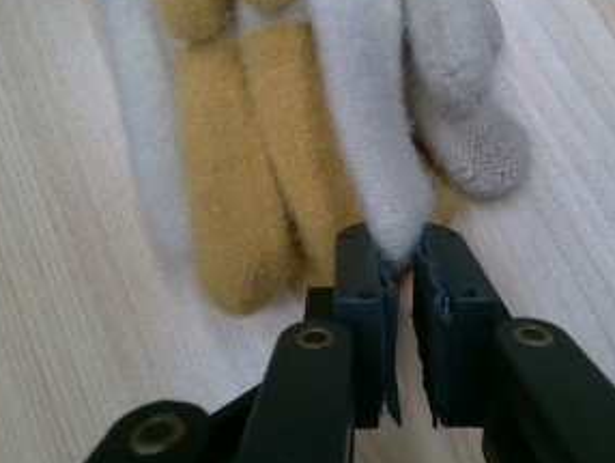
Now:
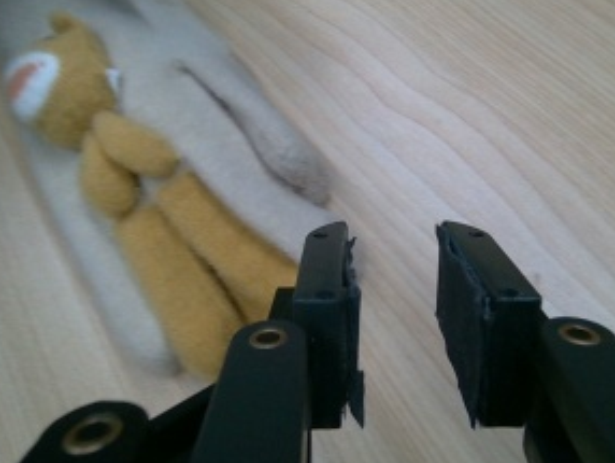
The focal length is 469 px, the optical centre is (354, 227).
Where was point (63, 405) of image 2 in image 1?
[117, 274]
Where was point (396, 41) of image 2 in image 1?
out of view
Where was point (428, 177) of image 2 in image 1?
out of view
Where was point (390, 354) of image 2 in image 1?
[541, 298]
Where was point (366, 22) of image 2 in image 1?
out of view
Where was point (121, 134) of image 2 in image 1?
out of view
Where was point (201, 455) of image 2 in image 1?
on the gripper
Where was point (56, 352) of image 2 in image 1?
[109, 205]
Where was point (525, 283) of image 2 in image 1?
on the gripper
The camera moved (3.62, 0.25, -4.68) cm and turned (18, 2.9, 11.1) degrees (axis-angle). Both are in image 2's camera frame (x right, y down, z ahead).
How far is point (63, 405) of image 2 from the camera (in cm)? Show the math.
Same point in image 1: (117, 274)
Lens distortion: small
Without the rotation = (117, 274) rotated by (-18, -2.9, -11.1) degrees = (90, 492)
Disparity in y = 492 - 405 = 87 px
Pixels from centre = 492 - 227 = 265 px
Depth = (focal length · move down - pixels from centre · move ahead) / disparity = (469 · 0.25 - 265 · (-4.68)) / 87 = (117.25 - (-1240.2)) / 87 = 1357.45 / 87 = 15.6 cm
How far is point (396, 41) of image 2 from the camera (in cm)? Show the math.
Same point in image 1: out of view, so can't triangulate
Estimated depth ≈ 21.8 cm
